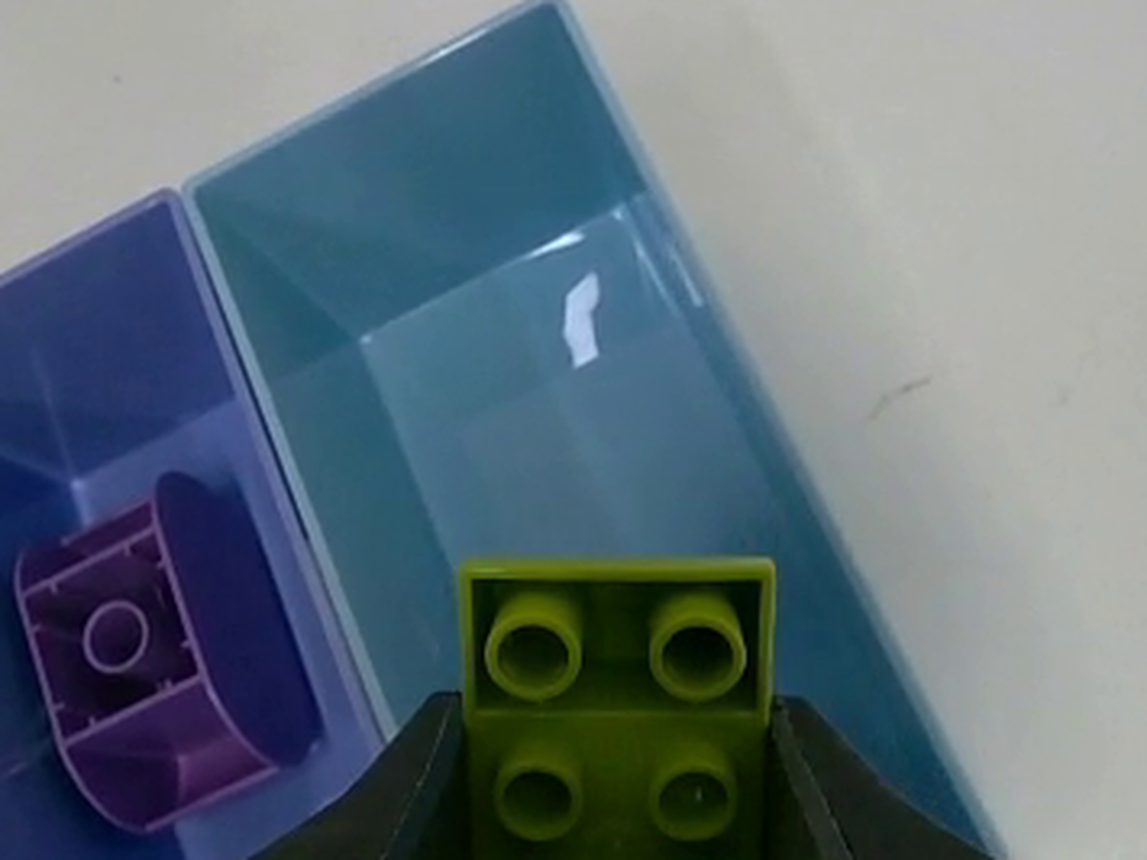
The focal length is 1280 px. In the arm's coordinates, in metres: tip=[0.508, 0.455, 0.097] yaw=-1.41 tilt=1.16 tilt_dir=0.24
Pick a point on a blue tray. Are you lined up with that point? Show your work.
Blue tray: pixel (495, 363)
Going straight down, the gripper lands at: (620, 727)
Error right in the image ≈ -0.046 m
Error up in the image ≈ 0.095 m
Image right, in the arm's axes = (cos(yaw), sin(yaw)) = (cos(-1.41), sin(-1.41)) = (0.160, -0.987)
Image up, in the arm's axes = (-sin(yaw), cos(yaw)) = (0.987, 0.160)
Move = error right * image right + error up * image up = -0.046 * (0.160, -0.987) + 0.095 * (0.987, 0.160) = (0.086, 0.061) m
New position = tip + move = (0.508, 0.455) + (0.086, 0.061) = (0.594, 0.516) m
Length of the move = sqrt(0.086^2 + 0.061^2) = 0.105 m
Lined up (within 0.02 m)? 0.105 >= 0.02, so no
